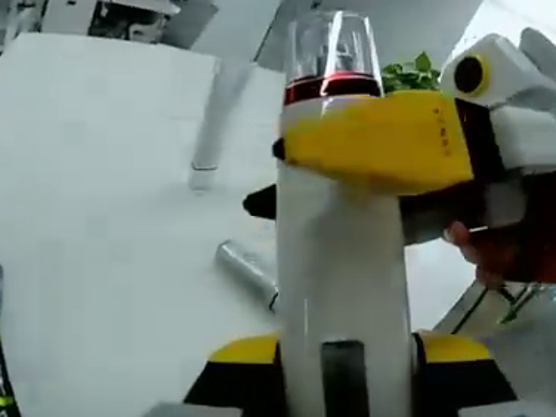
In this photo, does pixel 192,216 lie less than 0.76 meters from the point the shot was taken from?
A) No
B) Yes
B
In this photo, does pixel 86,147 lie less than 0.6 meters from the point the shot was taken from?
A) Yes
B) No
A
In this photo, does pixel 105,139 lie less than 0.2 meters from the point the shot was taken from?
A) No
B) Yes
A
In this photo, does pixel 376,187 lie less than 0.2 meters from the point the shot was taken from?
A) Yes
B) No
A
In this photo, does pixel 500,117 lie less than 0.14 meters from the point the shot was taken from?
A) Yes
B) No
A
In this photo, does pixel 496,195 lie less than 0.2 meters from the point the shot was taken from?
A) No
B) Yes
B
